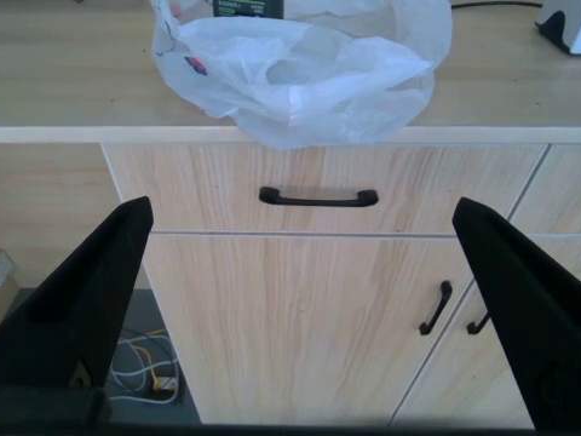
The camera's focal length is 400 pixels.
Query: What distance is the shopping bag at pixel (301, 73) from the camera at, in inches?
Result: approx. 11.5 in
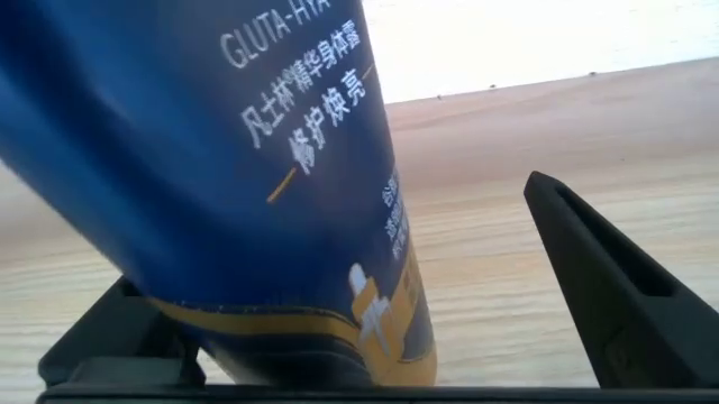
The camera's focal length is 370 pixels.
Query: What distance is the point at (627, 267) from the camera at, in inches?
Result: approx. 3.2 in
